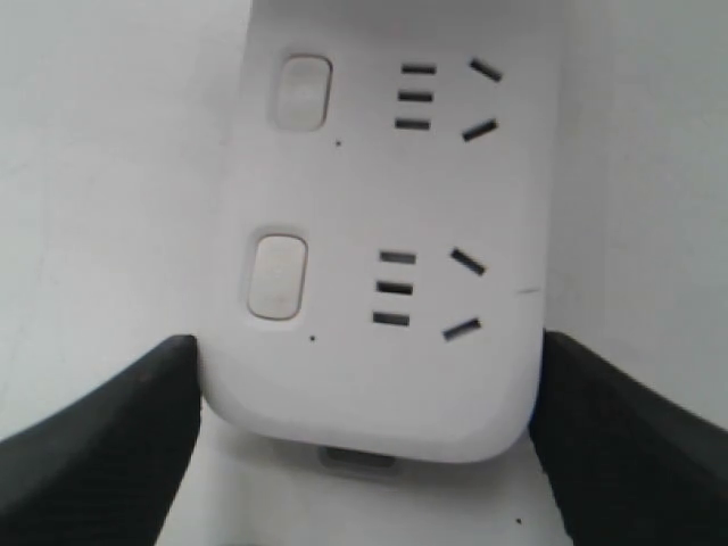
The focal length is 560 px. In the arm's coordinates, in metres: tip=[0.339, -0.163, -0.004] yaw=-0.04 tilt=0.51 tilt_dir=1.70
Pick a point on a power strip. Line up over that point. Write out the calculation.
Power strip: pixel (387, 375)
Spot straight below the gripper: (369, 397)
Offset right in the image ≈ 0.004 m
Offset up in the image ≈ 0.005 m
Image right, in the arm's axes = (cos(yaw), sin(yaw)) = (cos(-0.04), sin(-0.04)) = (0.999, -0.040)
Image up, in the arm's axes = (-sin(yaw), cos(yaw)) = (0.040, 0.999)
Move = offset right × image right + offset up × image up = 0.004 × (0.999, -0.040) + 0.005 × (0.040, 0.999) = (0.004, 0.005) m
Goal = tip + move = (0.339, -0.163) + (0.004, 0.005) = (0.343, -0.158) m
Distance to move = √(0.004² + 0.005²) = 0.006 m
Lined up already (within 0.02 m)? 0.006 < 0.02, so yes
